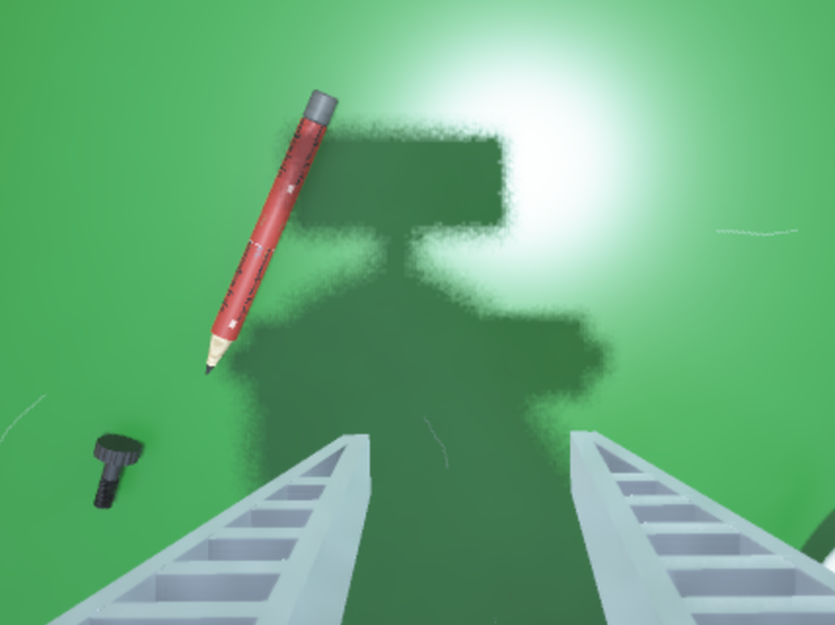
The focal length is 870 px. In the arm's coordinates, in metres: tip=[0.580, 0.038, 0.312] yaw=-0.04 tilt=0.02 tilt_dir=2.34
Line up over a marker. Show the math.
Marker: pixel (271, 224)
Where the gripper would land: (475, 294)
Offset right in the picture ≈ -0.085 m
Offset up in the picture ≈ 0.033 m
Picture right, in the arm's axes = (cos(yaw), sin(yaw)) = (cos(-0.04), sin(-0.04)) = (0.999, -0.040)
Picture up, in the arm's axes = (-sin(yaw), cos(yaw)) = (0.040, 0.999)
Move = offset right · picture right + offset up · picture up = -0.085 · (0.999, -0.040) + 0.033 · (0.040, 0.999) = (-0.084, 0.036) m
New position = tip + move = (0.580, 0.038) + (-0.084, 0.036) = (0.496, 0.074) m
Length of the move = √((-0.084)² + 0.036²) = 0.091 m
Lined up before moving (within 0.02 m)? 0.091 ≥ 0.02, so no
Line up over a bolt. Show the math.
Bolt: pixel (115, 460)
Where the gripper would land: (475, 294)
Offset right in the picture ≈ -0.153 m
Offset up in the picture ≈ -0.066 m
Picture right, in the arm's axes = (cos(yaw), sin(yaw)) = (cos(-0.04), sin(-0.04)) = (0.999, -0.040)
Picture up, in the arm's axes = (-sin(yaw), cos(yaw)) = (0.040, 0.999)
Move = offset right · picture right + offset up · picture up = -0.153 · (0.999, -0.040) + (-0.066) · (0.040, 0.999) = (-0.155, -0.060) m
New position = tip + move = (0.580, 0.038) + (-0.155, -0.060) = (0.425, -0.022) m
Length of the move = √((-0.155)² + (-0.060)²) = 0.166 m
Lined up before moving (within 0.02 m)? 0.166 ≥ 0.02, so no
